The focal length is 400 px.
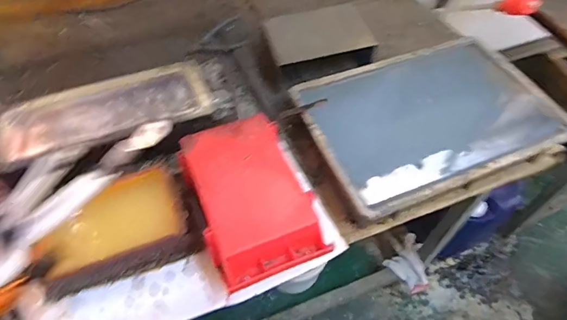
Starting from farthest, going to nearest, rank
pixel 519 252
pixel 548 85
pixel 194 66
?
pixel 548 85
pixel 519 252
pixel 194 66

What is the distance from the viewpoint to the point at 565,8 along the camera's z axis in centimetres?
112.0

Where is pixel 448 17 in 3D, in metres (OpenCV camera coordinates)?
(0.714, -0.614, 1.718)

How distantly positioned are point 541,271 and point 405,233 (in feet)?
1.78

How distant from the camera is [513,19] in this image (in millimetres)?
1617

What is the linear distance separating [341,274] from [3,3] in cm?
130.3

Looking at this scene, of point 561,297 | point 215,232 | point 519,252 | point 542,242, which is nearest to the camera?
point 215,232

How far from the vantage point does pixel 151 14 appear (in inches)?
37.73

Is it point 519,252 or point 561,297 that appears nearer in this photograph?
point 561,297

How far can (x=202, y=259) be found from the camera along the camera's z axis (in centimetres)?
59.9

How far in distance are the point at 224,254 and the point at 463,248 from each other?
1227 mm

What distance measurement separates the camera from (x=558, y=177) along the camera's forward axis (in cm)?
117.4

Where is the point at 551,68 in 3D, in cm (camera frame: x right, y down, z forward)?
(136.2, -46.5, 202.0)

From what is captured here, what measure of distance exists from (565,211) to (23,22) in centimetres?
205.3

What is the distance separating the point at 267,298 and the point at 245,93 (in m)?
0.85

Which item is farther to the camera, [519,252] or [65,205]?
[519,252]

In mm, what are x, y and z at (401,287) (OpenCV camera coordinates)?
(409, 441, 1383)

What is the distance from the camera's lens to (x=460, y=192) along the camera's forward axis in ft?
2.29

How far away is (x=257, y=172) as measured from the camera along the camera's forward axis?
0.57 metres

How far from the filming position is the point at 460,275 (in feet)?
4.75

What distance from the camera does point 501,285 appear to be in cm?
141.5

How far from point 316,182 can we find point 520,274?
1176 mm

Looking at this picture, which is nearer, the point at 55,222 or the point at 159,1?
the point at 55,222
